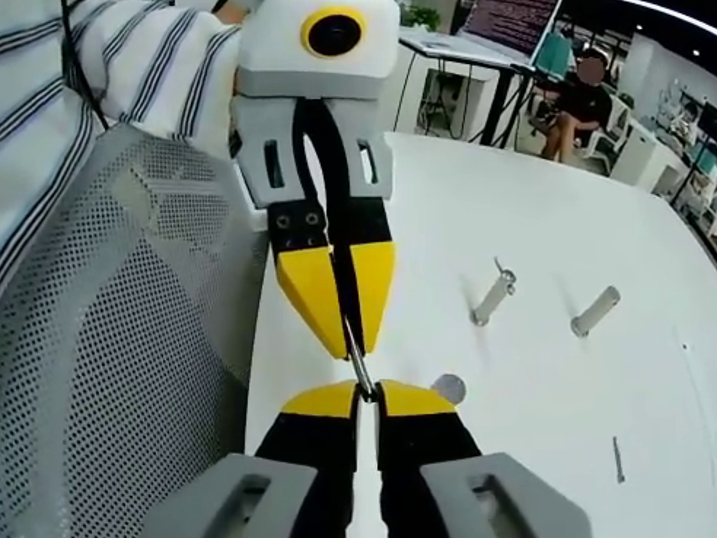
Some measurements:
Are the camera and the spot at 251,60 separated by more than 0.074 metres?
Yes.

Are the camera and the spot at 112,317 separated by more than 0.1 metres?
Yes.

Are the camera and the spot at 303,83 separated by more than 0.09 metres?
Yes.

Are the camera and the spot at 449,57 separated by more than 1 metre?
No.

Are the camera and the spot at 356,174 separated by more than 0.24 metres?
No.

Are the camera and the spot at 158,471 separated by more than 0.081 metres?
Yes.

